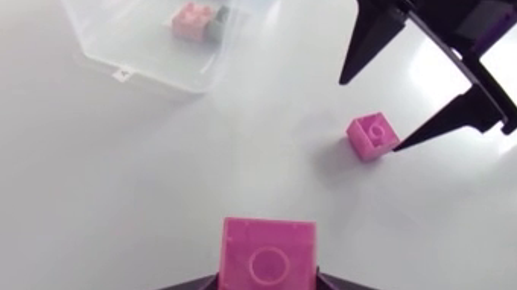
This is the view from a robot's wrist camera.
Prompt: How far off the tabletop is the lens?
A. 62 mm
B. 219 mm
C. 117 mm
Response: B

